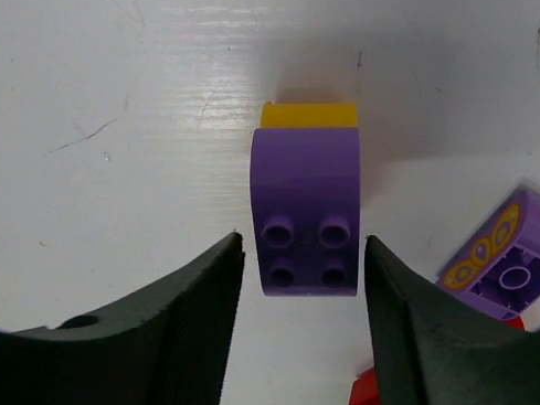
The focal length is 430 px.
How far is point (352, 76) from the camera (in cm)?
16.2
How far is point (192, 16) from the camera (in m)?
0.151
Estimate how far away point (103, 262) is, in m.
0.215
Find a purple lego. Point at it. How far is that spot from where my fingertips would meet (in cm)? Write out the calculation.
Where the fingertips would meet: at (301, 240), depth ≈ 14.9 cm
Purple lego: at (304, 178), depth ≈ 12.0 cm
Forward = object depth - fingertip depth = 12.0 - 14.9 = -2.9 cm
Right of the fingertips ≈ 0.2 cm
Down from the fingertips ≈ -2.1 cm
Straight-line distance = √(forward² + right² + down²) = √((-2.9)² + 0.2² + (-2.1)²) = 3.6 cm
